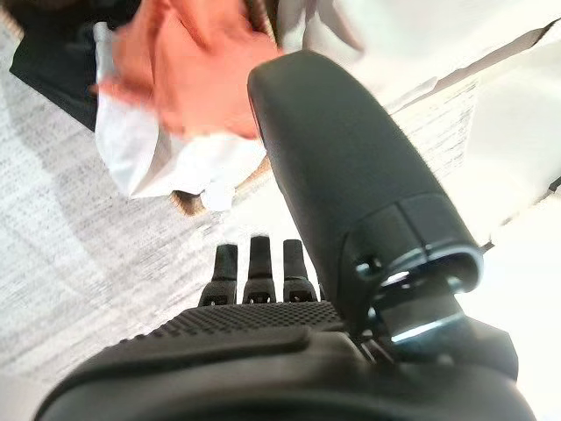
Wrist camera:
Give an estimate of the distance between the spot at (417, 65) and the spot at (361, 63). Report lengths in inches.
3.2 inches.
Depth reading at the spot at (364, 56)? Report lengths in inches.
14.5 inches.
How far does the camera sit from the spot at (439, 58)? Report lengths in inches.
14.6 inches.
does the camera sit more than 20 inches from the spot at (361, 63)
No.
Along the viewing direction, how far away is the spot at (362, 49)? Report lengths in inches.
14.2 inches.
How far is the spot at (362, 49) to the spot at (364, 56)? Report lengths in inches.
0.4 inches.
I want to know how far the spot at (417, 65) is from the camera. Report lengths in inches.
14.9 inches.
